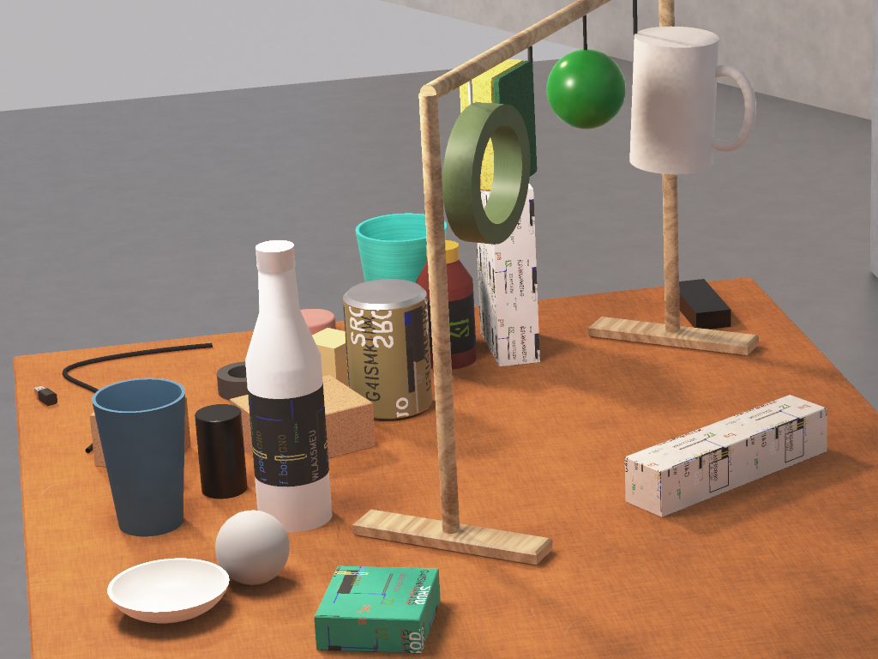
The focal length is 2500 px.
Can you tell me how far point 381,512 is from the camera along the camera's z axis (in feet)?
6.563

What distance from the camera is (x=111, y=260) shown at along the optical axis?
5416 mm

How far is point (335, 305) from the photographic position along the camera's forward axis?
16.645 feet

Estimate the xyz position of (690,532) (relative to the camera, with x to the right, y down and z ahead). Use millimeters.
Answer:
(197, 159, 1965)

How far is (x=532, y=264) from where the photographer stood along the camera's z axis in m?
2.295

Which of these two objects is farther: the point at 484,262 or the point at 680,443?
the point at 484,262

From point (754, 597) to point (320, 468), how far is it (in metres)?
0.368

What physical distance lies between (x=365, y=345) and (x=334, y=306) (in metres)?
2.880

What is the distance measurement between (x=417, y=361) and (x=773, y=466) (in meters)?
0.336

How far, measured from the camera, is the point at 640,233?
17.742 ft

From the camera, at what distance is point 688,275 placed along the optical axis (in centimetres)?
513.4

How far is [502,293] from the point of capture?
90.52 inches

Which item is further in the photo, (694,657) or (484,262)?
(484,262)

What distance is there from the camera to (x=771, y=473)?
6.766ft

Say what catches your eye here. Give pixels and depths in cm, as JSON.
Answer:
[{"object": "bowl", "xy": [168, 589], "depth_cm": 190.5}, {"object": "plug", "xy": [45, 396], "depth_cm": 228.4}]

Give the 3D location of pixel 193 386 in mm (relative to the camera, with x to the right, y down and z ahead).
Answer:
(-227, 53, 2316)

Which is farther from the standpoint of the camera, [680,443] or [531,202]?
[531,202]

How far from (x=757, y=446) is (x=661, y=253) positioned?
324.9 cm
